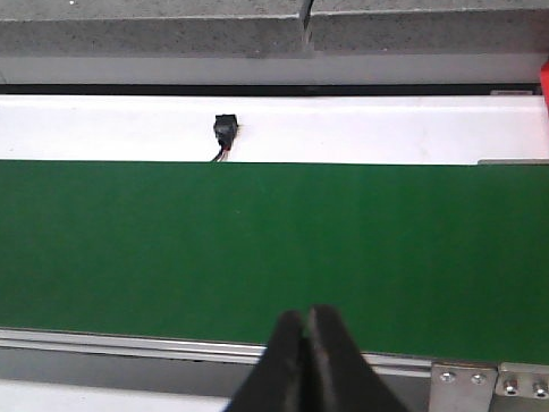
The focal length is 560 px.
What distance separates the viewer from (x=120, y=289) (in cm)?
35.5

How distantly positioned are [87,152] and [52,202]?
6.19 inches

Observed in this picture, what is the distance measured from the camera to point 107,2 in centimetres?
57.1

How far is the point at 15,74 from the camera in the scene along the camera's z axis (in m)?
0.648

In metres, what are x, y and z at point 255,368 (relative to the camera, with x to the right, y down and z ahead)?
(-0.003, 0.026, 0.089)

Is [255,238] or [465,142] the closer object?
[255,238]

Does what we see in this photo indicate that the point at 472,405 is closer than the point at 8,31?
Yes

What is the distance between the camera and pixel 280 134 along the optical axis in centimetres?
54.4

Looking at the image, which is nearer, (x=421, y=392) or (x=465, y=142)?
(x=421, y=392)

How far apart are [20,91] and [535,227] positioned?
57.8 centimetres

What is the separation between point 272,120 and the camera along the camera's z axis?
561mm

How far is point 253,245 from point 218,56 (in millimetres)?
267

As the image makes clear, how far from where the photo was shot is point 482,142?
495 mm

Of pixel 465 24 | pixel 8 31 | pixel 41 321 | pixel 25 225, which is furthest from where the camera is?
pixel 8 31

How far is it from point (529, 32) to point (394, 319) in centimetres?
30.8

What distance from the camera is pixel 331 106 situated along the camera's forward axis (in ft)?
1.846

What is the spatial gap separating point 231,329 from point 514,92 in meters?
0.378

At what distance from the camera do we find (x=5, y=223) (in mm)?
416

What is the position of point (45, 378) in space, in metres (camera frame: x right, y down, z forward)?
(-0.155, 0.117, 0.392)

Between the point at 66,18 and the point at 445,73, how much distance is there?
1.228ft

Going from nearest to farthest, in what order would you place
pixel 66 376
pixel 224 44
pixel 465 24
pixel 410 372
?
pixel 410 372
pixel 66 376
pixel 465 24
pixel 224 44

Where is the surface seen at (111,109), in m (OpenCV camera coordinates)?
(-0.175, -0.104, 0.614)

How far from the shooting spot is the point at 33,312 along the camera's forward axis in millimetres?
354
